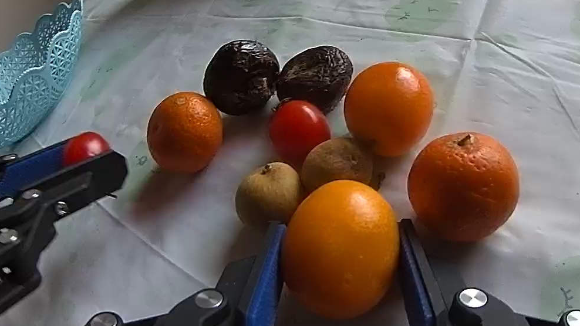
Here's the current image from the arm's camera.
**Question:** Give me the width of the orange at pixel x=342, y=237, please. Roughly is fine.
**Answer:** It's about 3 cm across.

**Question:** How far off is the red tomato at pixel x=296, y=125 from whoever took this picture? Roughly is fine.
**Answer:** That's 15 cm.

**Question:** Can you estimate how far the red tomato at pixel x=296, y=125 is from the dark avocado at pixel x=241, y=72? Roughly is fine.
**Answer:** Estimated: 4 cm.

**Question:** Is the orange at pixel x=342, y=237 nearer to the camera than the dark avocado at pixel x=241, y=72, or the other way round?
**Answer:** The orange is nearer.

